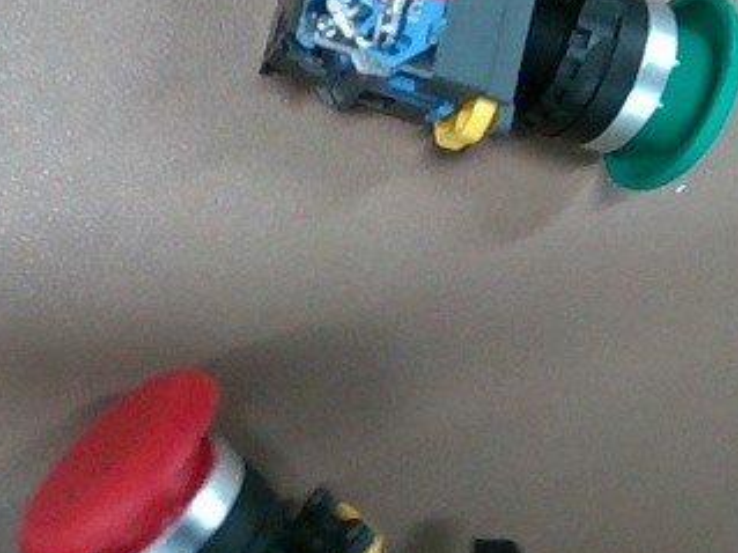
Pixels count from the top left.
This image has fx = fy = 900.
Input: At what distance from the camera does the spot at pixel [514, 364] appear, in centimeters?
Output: About 18.1 centimeters.
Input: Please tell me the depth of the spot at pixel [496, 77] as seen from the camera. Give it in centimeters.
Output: Close to 14.7 centimeters.
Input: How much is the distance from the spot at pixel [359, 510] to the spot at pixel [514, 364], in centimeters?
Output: 4.1 centimeters
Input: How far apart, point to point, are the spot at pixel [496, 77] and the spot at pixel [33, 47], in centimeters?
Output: I get 7.9 centimeters.
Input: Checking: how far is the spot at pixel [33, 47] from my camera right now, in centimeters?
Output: The spot at pixel [33, 47] sits about 14.8 centimeters away.
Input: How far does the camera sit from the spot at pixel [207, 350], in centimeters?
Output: Estimated at 16.0 centimeters.
